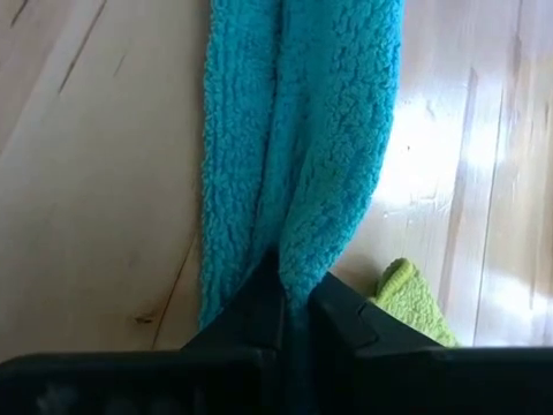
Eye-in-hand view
Using depth, how far is pixel 209,332 from pixel 203,89?
A. 0.8 inches
B. 2.8 inches
C. 1.5 inches
=> B. 2.8 inches
Pixel 251,80 is further than pixel 301,324 by how much?
A. 0.9 inches
B. 1.4 inches
C. 2.1 inches
=> A. 0.9 inches
How far back from the lens is pixel 221,280?
A. 5.8 inches
B. 8.3 inches
C. 2.8 inches
D. 4.0 inches
=> D. 4.0 inches
Camera distance of pixel 203,89?
A. 8.9 inches
B. 4.2 inches
=> B. 4.2 inches
Pixel 357,317 is how far from the camera?
A. 2.7 inches
B. 11.8 inches
C. 5.7 inches
=> A. 2.7 inches
please estimate depth for pixel 209,332
A. 5.2 inches
B. 2.5 inches
=> B. 2.5 inches
